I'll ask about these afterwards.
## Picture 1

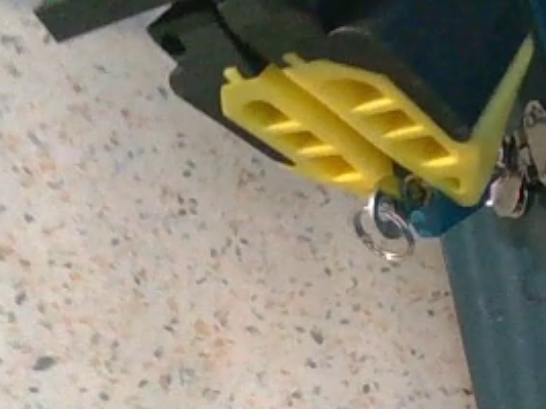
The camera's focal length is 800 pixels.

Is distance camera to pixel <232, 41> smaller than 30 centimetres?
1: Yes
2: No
1
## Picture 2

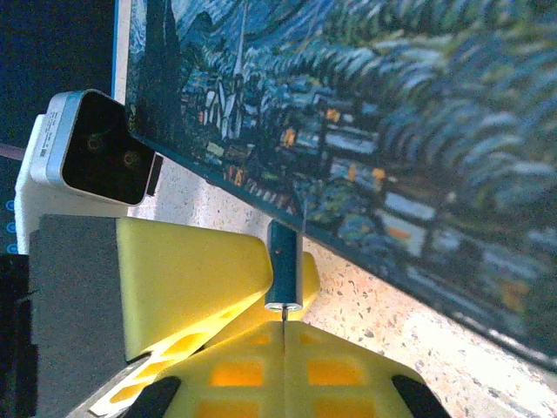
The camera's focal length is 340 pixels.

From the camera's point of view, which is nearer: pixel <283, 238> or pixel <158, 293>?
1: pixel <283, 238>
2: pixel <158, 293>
2
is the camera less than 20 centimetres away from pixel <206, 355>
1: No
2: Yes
2
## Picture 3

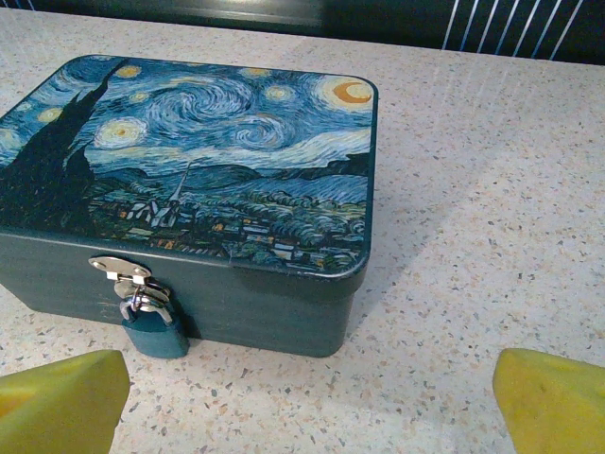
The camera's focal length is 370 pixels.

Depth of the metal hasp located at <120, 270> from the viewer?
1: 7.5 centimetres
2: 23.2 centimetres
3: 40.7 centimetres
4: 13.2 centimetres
4
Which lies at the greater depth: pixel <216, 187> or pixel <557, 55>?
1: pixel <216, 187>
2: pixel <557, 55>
2
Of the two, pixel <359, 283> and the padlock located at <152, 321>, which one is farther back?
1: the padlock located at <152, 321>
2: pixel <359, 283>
1
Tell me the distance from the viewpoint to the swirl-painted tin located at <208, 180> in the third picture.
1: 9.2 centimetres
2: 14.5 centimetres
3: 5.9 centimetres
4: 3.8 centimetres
2
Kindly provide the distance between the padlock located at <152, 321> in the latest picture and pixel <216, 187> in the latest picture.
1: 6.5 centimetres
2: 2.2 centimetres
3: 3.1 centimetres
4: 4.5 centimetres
1
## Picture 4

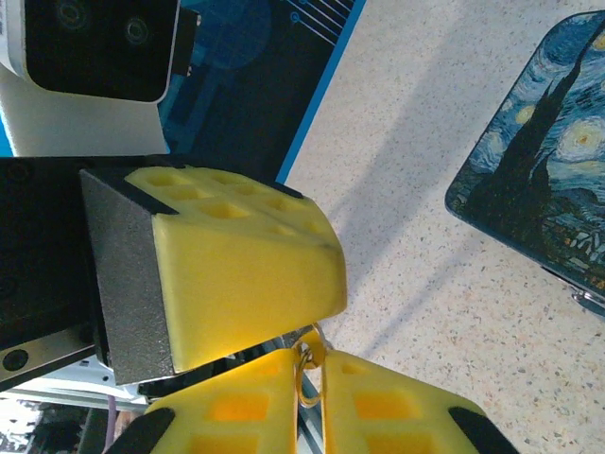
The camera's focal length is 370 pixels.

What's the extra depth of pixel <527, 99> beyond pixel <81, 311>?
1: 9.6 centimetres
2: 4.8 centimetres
1
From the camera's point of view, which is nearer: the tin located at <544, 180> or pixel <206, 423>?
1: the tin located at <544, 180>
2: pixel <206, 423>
2
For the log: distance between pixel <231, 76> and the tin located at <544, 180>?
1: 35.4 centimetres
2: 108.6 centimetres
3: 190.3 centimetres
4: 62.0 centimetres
4
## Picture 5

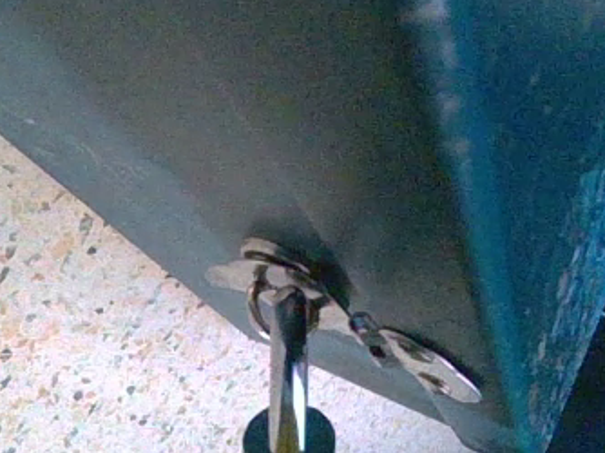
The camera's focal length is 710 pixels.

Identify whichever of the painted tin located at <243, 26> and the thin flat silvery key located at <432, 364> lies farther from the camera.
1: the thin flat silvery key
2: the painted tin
1
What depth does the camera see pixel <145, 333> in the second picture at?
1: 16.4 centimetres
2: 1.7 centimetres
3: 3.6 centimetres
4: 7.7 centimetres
4
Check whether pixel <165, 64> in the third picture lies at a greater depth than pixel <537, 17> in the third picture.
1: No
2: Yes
1
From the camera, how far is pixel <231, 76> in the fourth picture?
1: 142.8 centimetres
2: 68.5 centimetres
2
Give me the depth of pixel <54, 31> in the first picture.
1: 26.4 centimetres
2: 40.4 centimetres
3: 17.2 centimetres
3
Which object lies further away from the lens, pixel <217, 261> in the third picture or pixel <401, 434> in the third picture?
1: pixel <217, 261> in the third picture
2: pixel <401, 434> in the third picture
2
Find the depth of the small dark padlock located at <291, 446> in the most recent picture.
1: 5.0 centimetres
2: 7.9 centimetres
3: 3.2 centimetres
2
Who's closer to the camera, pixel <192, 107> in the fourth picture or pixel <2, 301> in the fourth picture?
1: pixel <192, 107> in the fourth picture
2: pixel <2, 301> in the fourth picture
2
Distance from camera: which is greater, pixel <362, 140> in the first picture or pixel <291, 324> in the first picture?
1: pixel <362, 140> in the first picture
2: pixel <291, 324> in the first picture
2
